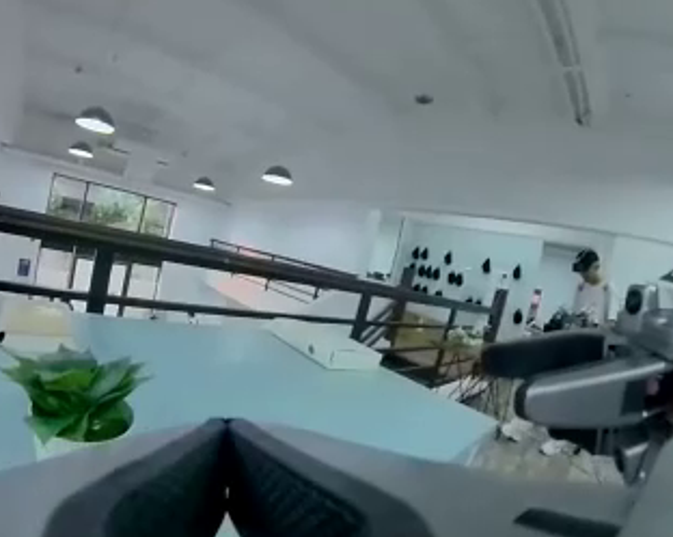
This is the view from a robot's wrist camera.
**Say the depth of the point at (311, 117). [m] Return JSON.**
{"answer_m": 4.92}

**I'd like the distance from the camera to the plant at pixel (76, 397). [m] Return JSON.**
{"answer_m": 0.21}

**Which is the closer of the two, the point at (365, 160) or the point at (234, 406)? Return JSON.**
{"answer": "point at (234, 406)"}

